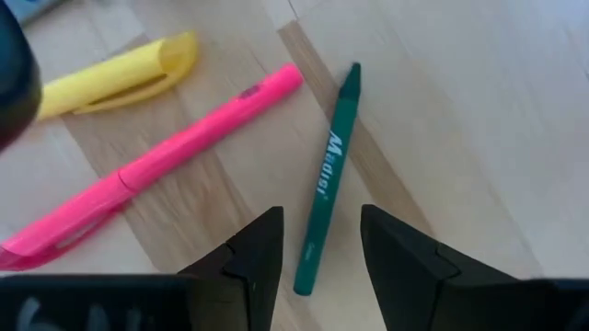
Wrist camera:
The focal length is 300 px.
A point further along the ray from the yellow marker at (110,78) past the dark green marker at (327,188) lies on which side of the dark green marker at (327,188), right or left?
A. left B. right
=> B.
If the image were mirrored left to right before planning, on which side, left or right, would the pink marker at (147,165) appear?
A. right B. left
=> A.
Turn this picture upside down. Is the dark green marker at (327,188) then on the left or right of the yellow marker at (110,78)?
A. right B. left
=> B.
